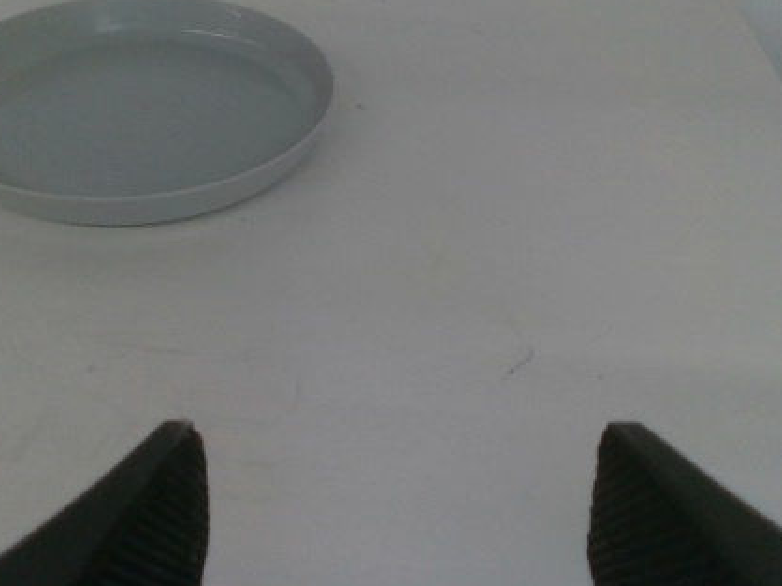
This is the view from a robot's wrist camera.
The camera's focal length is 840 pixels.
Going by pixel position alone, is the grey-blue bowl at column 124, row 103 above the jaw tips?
yes

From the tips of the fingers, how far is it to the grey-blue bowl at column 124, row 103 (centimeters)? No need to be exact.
33

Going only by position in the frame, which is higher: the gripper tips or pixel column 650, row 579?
the gripper tips

